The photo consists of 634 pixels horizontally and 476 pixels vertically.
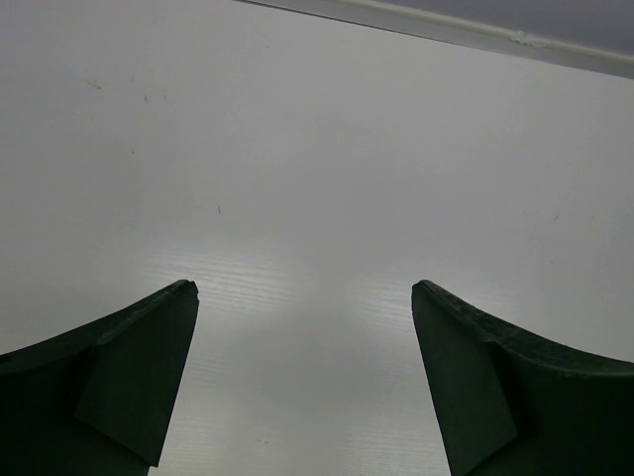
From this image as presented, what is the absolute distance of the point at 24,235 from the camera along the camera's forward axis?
36.8cm

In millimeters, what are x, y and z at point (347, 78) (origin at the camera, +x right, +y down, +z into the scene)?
(31, -184, 431)

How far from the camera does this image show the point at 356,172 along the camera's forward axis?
1.352 ft

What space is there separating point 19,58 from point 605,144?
0.65 meters

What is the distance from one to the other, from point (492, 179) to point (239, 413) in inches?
14.04

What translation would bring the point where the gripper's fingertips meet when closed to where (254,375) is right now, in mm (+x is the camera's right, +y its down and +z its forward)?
(-56, 108, 216)

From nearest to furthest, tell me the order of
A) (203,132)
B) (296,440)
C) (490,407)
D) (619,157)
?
(490,407), (296,440), (203,132), (619,157)

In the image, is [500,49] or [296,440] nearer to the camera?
[296,440]

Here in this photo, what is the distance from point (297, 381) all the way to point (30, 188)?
32.2 centimetres

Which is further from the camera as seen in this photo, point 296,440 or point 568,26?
point 568,26

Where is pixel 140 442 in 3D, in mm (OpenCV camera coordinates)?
(-48, 53, 103)

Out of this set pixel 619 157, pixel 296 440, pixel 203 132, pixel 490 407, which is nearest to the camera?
pixel 490 407

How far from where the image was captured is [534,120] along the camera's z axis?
44.5 centimetres

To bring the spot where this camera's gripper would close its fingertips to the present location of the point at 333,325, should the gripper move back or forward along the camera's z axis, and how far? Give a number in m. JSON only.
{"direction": "forward", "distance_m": 0.232}

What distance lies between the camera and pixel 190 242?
382 mm

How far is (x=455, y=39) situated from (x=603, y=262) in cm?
30.8

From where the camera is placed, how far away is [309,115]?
419 mm

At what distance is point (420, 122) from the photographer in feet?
1.41

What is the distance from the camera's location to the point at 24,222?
0.37 meters

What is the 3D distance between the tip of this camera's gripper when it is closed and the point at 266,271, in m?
0.24

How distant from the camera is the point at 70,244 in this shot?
37.1 cm

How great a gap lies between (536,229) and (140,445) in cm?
43.3

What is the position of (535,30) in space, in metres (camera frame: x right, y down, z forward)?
(0.263, -0.260, 0.467)

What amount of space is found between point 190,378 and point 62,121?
289mm

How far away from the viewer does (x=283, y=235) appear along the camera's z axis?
392mm

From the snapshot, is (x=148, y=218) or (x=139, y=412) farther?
(x=148, y=218)

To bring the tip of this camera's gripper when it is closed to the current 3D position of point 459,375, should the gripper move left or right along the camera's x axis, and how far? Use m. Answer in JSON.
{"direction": "right", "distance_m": 0.043}
